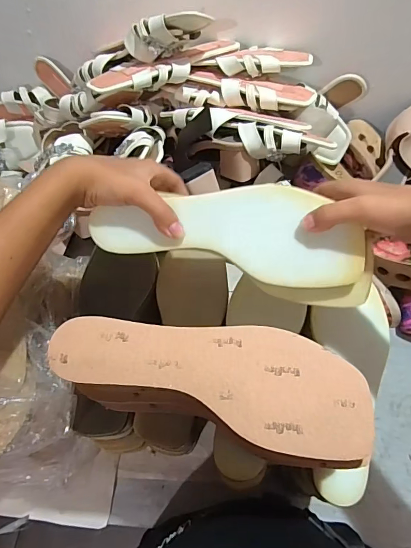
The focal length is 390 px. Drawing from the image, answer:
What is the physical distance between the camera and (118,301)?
0.457 metres

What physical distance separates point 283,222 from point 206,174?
205mm

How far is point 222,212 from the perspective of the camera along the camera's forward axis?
342mm

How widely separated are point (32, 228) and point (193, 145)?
0.348m

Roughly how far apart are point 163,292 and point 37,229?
0.186 m

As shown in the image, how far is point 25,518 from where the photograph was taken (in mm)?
503

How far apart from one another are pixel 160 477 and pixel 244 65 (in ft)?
1.953

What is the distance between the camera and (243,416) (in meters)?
0.276

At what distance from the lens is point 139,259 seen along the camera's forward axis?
1.505 feet

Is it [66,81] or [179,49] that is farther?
[66,81]

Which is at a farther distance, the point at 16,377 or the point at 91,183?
the point at 16,377

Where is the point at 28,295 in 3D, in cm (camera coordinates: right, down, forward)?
(-19.4, 2.4, 43.0)

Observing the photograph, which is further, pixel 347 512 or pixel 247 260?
pixel 347 512

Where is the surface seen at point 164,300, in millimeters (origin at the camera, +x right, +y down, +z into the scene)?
(-48, 31, 464)

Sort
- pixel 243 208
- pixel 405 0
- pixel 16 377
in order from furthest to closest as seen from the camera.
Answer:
pixel 405 0 > pixel 16 377 > pixel 243 208

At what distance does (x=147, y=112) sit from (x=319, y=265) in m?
0.422

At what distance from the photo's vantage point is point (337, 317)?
0.441 m

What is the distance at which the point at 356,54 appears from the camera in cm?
64.2

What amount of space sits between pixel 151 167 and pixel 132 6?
0.459 metres

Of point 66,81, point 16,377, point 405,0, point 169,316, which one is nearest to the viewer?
point 16,377

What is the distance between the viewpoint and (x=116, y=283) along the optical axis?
46.0 cm

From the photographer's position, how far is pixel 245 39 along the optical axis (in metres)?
0.643

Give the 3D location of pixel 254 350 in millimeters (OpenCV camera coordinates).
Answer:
(37, 58, 299)
